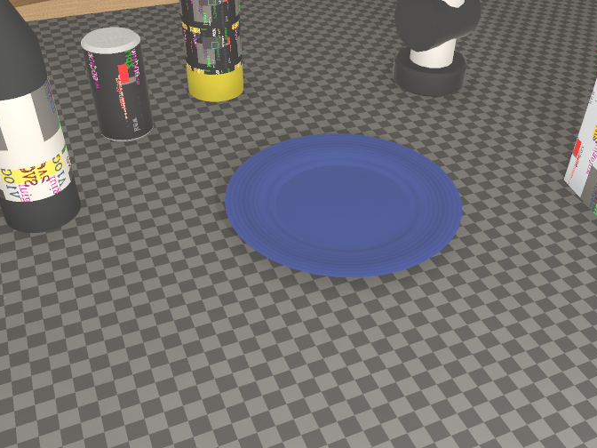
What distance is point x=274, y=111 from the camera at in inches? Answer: about 34.1 inches
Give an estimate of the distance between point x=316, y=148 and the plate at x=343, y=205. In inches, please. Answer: about 4.2 inches
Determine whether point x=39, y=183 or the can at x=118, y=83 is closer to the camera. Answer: point x=39, y=183
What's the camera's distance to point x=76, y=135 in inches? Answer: about 32.1 inches
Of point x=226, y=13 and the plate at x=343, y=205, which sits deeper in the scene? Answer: point x=226, y=13
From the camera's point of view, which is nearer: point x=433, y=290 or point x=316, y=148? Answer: point x=433, y=290
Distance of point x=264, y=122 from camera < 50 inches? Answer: yep
